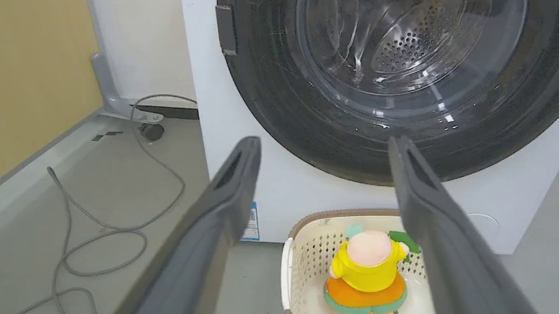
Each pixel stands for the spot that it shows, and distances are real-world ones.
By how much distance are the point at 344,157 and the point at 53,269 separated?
650 millimetres

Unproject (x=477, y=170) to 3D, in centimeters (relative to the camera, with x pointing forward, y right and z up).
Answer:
(47.5, 31.2, -2.5)

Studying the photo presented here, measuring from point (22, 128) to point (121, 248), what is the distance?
1.392 ft

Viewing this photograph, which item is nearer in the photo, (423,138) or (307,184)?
(423,138)

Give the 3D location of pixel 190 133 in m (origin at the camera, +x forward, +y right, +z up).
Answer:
(1.147, -0.296, 0.079)

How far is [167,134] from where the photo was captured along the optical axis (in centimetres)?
115.6

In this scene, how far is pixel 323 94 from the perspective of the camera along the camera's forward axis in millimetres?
499

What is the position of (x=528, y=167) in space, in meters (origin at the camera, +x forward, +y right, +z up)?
(0.498, 0.425, -0.022)

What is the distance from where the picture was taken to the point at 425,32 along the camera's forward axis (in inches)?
17.44

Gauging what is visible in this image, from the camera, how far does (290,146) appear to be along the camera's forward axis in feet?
1.675

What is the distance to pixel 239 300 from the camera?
651 mm

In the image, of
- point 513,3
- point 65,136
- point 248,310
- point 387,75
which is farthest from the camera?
point 65,136

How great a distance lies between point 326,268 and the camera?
653mm

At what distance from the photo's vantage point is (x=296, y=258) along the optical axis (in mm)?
573

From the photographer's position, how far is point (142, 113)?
116.6 centimetres

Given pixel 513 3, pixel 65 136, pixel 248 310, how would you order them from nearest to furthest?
pixel 513 3
pixel 248 310
pixel 65 136

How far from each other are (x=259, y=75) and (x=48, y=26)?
769 millimetres

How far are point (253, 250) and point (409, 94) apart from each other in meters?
0.469

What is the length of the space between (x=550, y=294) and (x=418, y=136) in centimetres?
46.1

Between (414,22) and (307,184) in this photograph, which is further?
(307,184)

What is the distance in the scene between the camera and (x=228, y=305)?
642 mm

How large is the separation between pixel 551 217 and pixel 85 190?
1.217 m

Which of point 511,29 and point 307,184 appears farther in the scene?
point 307,184
